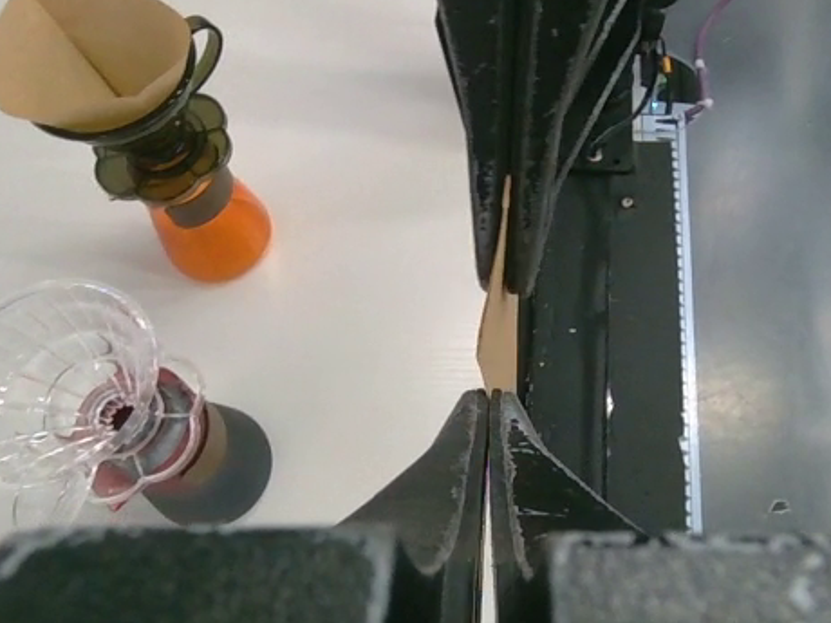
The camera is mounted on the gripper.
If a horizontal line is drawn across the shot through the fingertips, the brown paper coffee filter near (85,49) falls above it.
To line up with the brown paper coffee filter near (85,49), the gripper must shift left.
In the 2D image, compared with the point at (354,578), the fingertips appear higher.
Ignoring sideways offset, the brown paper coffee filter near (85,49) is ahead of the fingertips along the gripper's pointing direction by 0.326 metres.
